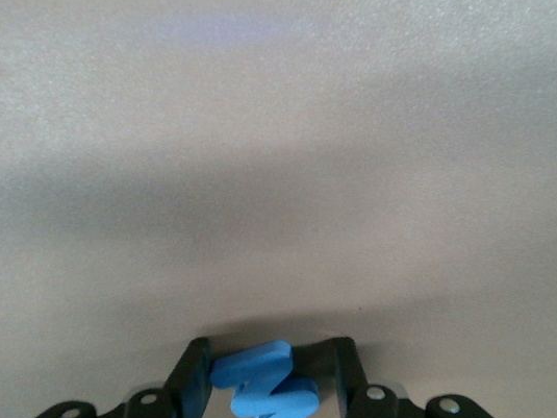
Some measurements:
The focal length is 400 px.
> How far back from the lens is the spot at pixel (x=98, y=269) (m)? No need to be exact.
0.15 m
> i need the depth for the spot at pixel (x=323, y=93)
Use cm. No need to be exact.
13 cm
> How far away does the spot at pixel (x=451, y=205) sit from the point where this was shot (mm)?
135 mm
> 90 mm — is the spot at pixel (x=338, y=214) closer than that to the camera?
no
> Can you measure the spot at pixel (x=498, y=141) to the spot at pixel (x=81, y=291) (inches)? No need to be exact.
6 in
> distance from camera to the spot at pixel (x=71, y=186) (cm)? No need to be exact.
14 cm
